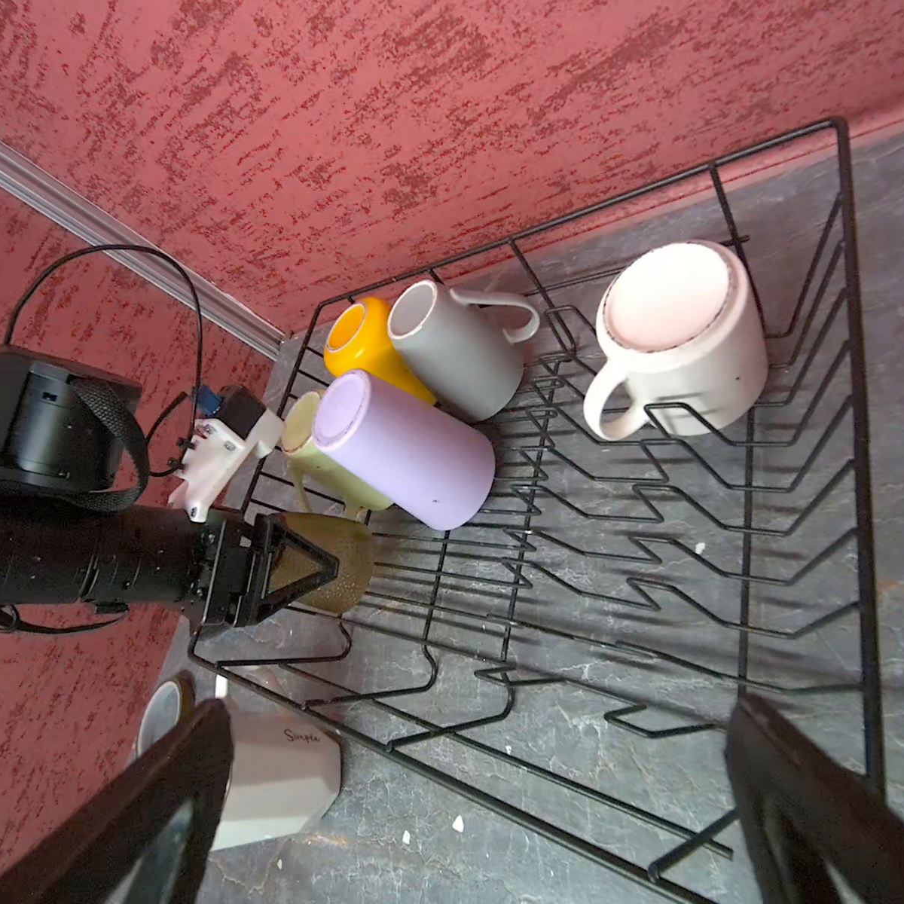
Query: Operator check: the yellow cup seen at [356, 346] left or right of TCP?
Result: left
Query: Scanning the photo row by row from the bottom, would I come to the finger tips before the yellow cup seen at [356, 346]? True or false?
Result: true
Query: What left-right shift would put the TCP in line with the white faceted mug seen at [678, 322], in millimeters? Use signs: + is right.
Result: 114
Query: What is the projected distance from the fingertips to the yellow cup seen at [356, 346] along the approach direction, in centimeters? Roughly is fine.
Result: 36
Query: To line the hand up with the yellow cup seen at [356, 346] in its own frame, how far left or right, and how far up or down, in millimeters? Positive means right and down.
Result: -93, 42
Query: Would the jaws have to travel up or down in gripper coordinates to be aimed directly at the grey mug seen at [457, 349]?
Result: down
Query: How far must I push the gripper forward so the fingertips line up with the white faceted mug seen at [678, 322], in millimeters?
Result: 206
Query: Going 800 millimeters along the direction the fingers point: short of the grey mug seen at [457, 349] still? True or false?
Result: false
